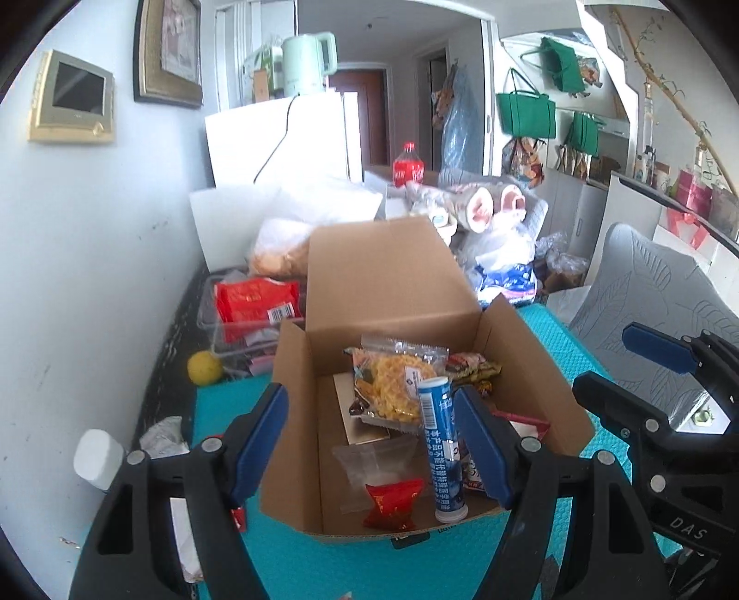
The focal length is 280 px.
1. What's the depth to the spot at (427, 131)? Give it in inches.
The camera is 98.6 inches from the spot at (427, 131).
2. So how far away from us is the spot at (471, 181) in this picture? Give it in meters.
Estimated at 0.751 meters.
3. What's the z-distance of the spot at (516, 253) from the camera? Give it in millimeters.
About 490 millimeters from the camera.
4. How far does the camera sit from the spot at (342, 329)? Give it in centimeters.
Its depth is about 34.4 centimeters.
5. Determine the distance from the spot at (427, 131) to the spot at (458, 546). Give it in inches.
They're about 125.7 inches apart.
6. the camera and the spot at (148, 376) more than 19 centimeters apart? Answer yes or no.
yes
